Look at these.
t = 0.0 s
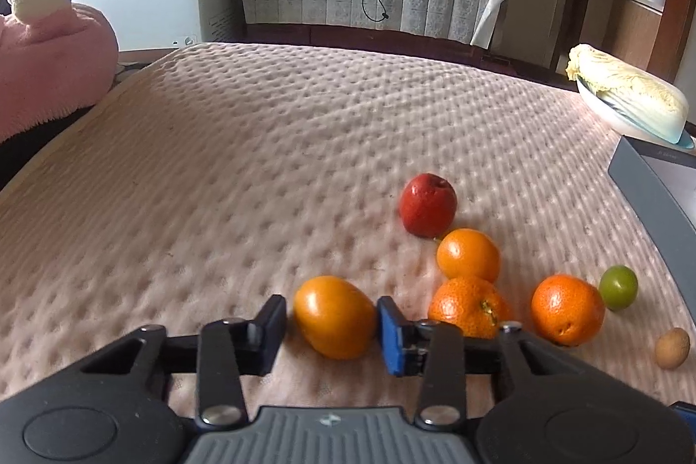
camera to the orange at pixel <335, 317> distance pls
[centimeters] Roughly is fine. 13cm
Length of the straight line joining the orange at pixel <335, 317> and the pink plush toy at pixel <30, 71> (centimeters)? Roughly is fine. 32cm
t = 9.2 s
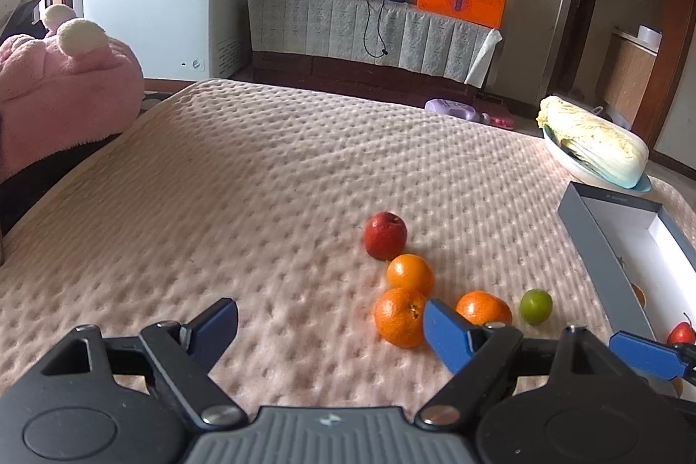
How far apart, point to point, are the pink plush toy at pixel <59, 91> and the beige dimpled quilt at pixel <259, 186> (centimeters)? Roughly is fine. 24cm
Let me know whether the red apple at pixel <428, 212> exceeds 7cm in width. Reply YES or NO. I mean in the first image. NO
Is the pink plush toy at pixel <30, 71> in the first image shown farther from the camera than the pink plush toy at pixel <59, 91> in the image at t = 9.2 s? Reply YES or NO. NO
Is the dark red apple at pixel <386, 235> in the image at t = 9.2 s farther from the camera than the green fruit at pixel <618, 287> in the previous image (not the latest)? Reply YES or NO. YES
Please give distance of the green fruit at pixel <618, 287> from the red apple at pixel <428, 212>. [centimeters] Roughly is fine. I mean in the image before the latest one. 12cm
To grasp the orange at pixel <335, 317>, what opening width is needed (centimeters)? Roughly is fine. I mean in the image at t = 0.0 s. 4cm
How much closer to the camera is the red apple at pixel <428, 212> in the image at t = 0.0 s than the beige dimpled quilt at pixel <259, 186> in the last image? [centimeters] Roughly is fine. 15cm
